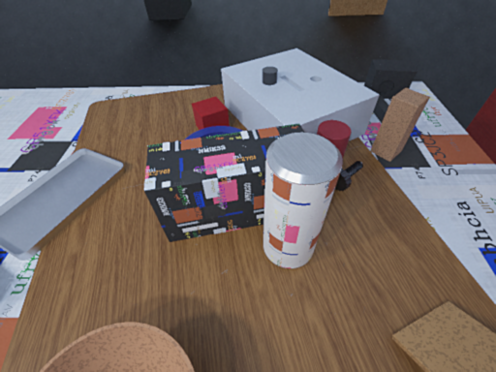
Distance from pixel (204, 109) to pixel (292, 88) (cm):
13.0 cm
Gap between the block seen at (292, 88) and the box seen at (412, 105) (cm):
2.7 cm
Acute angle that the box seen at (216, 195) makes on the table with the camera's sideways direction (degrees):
12°
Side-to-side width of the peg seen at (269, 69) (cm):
2.3 cm
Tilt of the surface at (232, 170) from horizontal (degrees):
2°
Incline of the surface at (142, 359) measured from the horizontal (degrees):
52°
